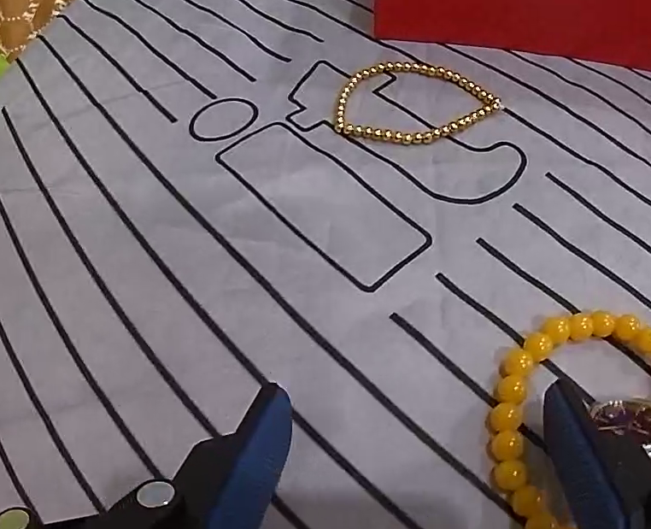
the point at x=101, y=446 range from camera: 12 cm
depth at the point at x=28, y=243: 16 cm
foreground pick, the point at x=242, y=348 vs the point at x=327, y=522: the point at x=327, y=522
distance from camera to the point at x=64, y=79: 22 cm
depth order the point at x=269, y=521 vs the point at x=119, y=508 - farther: the point at x=269, y=521
